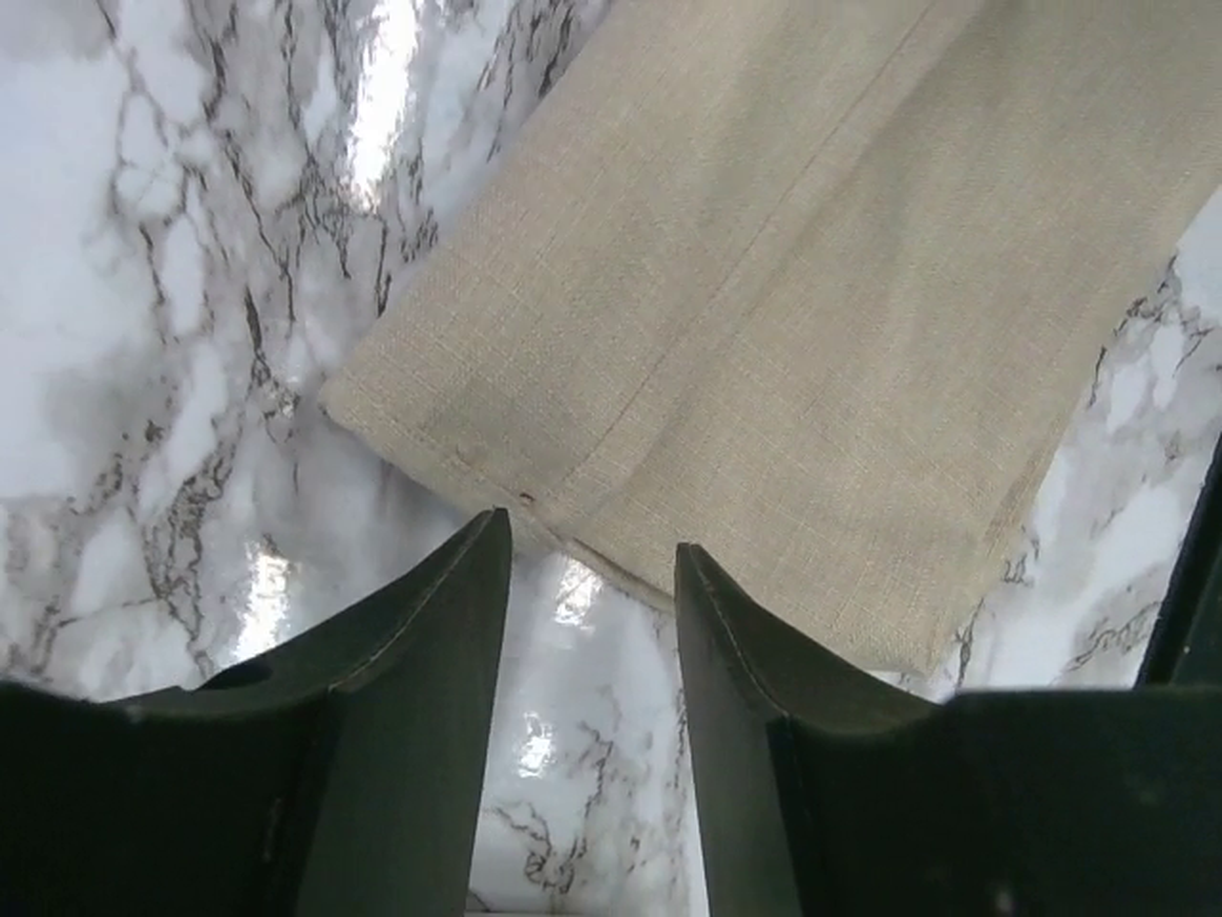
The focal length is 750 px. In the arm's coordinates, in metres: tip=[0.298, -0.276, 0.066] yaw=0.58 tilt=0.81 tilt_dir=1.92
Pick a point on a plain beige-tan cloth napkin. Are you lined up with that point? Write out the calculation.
Plain beige-tan cloth napkin: at (774, 304)
Going straight down, the gripper lands at: (554, 528)
Offset right in the picture ~ 0.058 m
Offset up in the picture ~ 0.056 m
Picture right, in the arm's axes = (cos(yaw), sin(yaw)) = (cos(0.58), sin(0.58)) = (0.836, 0.548)
Picture up, in the arm's axes = (-sin(yaw), cos(yaw)) = (-0.548, 0.836)
Move = offset right * picture right + offset up * picture up = 0.058 * (0.836, 0.548) + 0.056 * (-0.548, 0.836) = (0.018, 0.079) m
Target = tip + move = (0.298, -0.276) + (0.018, 0.079) = (0.316, -0.197) m
Length of the move = sqrt(0.018**2 + 0.079**2) = 0.081 m
Lined up (within 0.02 m)? 0.081 >= 0.02, so no
